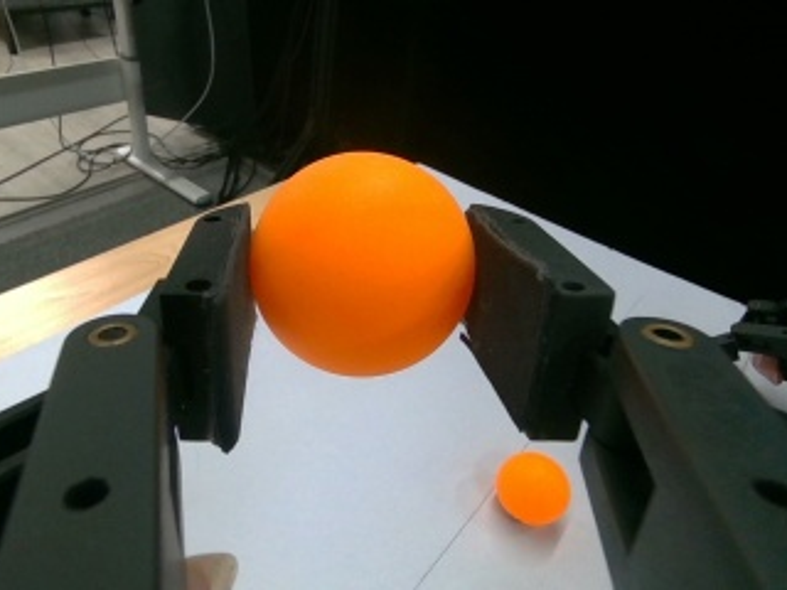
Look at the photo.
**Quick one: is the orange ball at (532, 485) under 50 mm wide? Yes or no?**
Yes

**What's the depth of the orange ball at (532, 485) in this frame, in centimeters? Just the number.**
29.3

